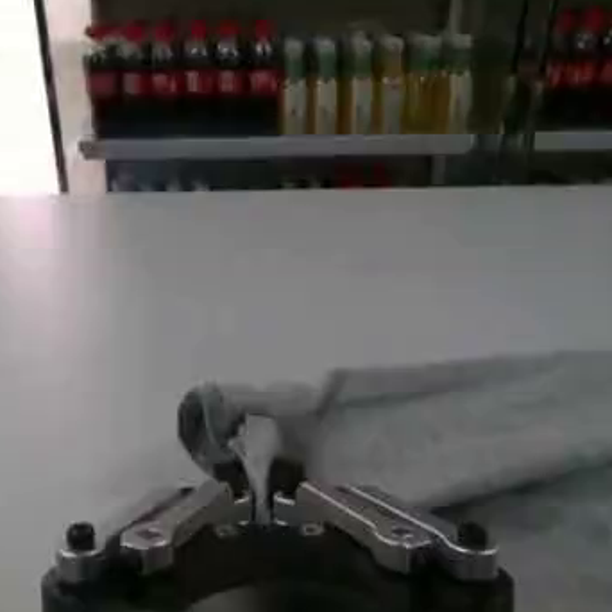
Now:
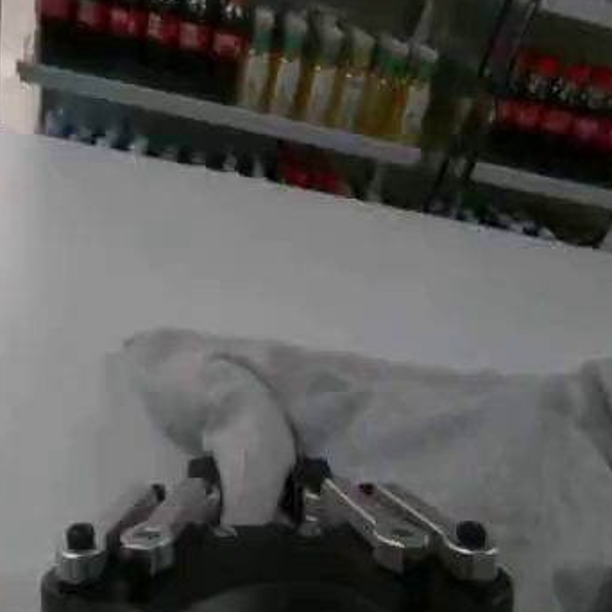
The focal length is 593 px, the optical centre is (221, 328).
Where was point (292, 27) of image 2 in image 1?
[322, 50]
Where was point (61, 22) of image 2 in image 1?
[110, 98]
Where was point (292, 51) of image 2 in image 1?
[326, 72]
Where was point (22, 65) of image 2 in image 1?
[84, 144]
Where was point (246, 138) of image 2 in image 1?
[300, 162]
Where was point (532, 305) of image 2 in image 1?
[591, 248]
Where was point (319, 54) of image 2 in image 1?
[352, 69]
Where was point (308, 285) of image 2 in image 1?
[357, 270]
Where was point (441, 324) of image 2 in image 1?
[492, 281]
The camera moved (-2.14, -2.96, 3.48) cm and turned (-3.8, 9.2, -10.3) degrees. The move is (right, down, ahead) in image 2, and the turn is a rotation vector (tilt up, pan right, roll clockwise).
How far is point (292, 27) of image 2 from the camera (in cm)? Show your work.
Match in image 1: (322, 50)
Lens distortion: small
Corrected for the turn = (322, 50) rotated by (3.8, -9.2, 10.3) degrees = (280, 22)
Parallax in x = 280 - 292 = -12 px
Pixels from centre = 280 - 221 = 59 px
Depth = (focal length * move right - pixels from centre * move ahead) / parallax = (593 * (-2.14) - 59 * 3.48) / (-12) = (-1269.02 - 205.32) / (-12) = -1474.34 / (-12) = 122.9 cm
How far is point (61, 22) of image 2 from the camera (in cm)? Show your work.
Match in image 1: (110, 98)
Lens distortion: small
Corrected for the turn = (110, 98) rotated by (3.8, -9.2, 10.3) degrees = (54, 15)
Parallax in x = 54 - 61 = -7 px, too small to triangulate
Depth ≈ 119.5 cm
